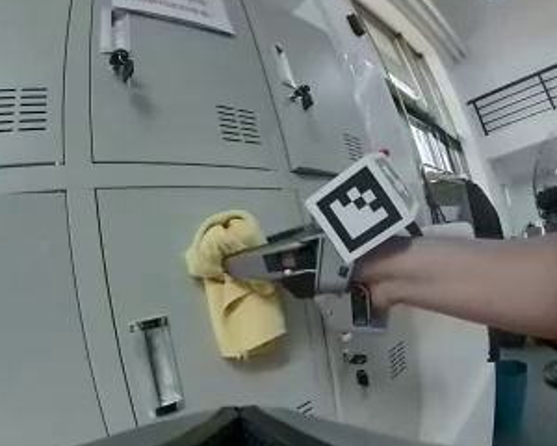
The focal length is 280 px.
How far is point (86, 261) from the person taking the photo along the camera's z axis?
237 millimetres

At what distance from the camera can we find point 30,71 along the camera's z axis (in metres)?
0.243

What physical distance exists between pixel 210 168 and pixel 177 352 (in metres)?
0.235

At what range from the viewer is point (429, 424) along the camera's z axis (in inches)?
22.63

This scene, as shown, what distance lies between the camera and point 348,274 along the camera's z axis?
24.1cm

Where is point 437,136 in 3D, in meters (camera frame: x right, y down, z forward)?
(2.198, -1.227, 3.740)

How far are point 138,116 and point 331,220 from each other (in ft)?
0.872

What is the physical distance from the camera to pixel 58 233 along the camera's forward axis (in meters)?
0.225

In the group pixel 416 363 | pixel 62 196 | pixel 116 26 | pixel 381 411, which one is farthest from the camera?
pixel 416 363

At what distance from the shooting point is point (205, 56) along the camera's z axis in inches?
16.50

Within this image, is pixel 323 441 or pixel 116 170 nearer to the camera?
pixel 323 441

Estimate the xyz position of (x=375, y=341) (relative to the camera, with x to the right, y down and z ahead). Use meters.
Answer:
(0.189, 0.215, 0.494)

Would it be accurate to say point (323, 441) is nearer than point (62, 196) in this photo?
Yes

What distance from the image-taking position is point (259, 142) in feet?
1.428

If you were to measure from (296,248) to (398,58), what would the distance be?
15.657 feet

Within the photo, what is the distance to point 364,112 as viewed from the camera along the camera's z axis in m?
0.868

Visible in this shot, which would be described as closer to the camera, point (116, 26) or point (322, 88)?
point (116, 26)

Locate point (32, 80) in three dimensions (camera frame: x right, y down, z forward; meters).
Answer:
(-0.274, -0.181, 0.242)

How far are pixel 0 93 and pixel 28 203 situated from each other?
144mm

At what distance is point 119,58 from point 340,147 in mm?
419

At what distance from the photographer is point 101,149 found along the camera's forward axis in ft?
0.912

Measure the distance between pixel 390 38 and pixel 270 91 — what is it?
4920 millimetres

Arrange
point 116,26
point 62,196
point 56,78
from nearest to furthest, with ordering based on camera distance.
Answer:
point 62,196
point 56,78
point 116,26
